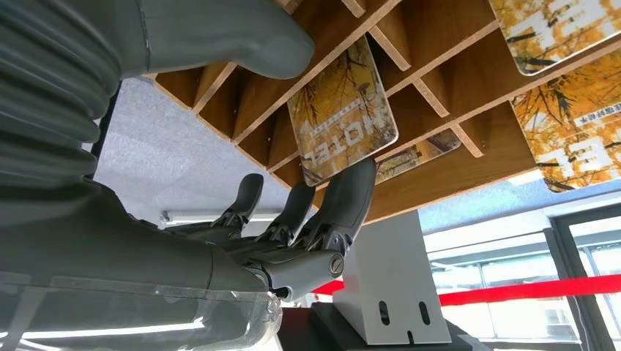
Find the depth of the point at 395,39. 11 cm.
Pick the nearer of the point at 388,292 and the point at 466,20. The point at 466,20.
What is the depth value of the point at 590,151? 10 cm.
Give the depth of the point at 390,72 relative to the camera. 12 cm.
